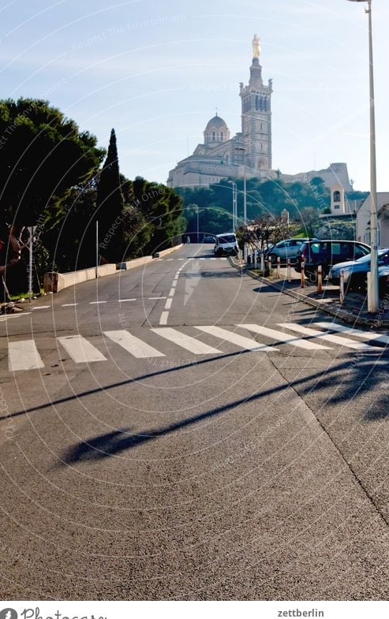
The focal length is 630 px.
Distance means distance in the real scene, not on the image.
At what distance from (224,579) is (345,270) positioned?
756 inches

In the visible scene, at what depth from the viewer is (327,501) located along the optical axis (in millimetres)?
4342

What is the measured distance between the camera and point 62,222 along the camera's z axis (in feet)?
142

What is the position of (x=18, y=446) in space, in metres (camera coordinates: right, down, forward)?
(-1.68, 1.31, 5.96)

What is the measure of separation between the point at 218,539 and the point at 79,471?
5.67 ft

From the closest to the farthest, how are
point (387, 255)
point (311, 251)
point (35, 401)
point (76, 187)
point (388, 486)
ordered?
point (388, 486) < point (35, 401) < point (387, 255) < point (311, 251) < point (76, 187)

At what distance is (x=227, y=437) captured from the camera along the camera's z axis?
596cm

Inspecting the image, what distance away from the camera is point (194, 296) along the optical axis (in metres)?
23.0

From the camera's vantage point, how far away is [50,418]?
697 centimetres

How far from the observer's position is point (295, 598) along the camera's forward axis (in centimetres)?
313

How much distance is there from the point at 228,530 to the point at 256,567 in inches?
19.6

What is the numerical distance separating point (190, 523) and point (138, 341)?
892 centimetres

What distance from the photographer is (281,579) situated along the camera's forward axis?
131 inches

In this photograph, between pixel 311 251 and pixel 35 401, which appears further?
pixel 311 251

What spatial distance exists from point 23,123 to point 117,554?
25616 mm

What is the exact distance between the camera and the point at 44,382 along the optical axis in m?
9.05

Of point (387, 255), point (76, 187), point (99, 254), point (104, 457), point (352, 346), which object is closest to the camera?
point (104, 457)

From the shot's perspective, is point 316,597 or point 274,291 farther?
point 274,291

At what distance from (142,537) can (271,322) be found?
1186cm

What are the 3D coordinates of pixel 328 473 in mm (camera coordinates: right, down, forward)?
(1046, 1280, 4893)

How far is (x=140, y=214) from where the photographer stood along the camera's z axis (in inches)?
2218

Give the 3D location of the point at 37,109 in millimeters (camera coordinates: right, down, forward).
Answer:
(-7141, -9116, 28358)

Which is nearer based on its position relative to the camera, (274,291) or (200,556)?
(200,556)
